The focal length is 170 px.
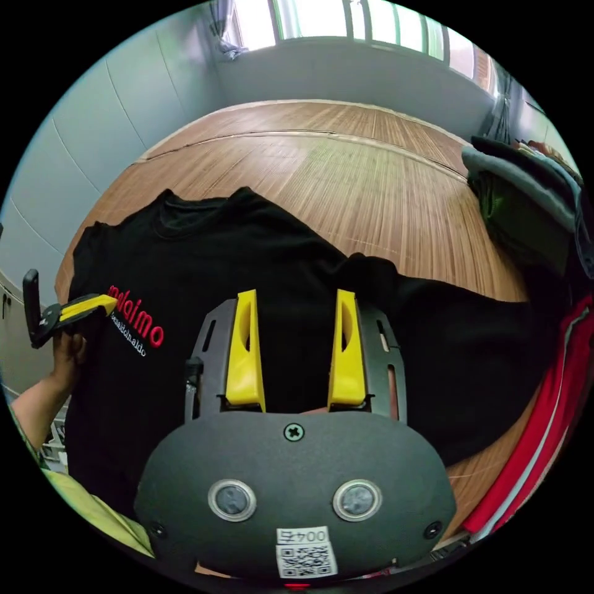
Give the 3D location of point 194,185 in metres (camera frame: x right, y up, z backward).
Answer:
(-0.346, 0.401, -0.465)

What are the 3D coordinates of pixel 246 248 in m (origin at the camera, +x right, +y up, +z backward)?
(-0.095, 0.106, -0.328)

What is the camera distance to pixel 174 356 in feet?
0.85

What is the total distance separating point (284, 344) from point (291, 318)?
0.134ft

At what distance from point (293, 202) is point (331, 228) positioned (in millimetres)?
123

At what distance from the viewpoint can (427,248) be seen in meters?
0.31

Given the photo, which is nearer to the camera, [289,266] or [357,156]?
[289,266]

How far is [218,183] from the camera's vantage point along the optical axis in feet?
1.47

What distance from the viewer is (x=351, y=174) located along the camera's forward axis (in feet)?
1.34

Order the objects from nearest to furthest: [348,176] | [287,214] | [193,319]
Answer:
[193,319] → [287,214] → [348,176]

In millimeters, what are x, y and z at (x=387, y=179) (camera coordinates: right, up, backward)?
(272, 360, -393)

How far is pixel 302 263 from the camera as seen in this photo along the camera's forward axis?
296mm

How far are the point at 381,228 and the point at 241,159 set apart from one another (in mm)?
547

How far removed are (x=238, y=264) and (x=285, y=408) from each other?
0.849 feet

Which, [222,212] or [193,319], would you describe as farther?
[222,212]

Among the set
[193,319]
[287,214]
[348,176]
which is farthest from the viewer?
[348,176]

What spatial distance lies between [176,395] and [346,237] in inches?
17.43

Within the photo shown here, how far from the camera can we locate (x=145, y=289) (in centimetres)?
31.8

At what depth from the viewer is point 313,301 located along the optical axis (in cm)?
26.3

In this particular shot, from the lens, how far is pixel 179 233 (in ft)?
1.20

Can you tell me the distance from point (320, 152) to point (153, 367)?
0.76 metres

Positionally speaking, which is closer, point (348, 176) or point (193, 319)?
point (193, 319)

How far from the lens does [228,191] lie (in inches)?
16.66
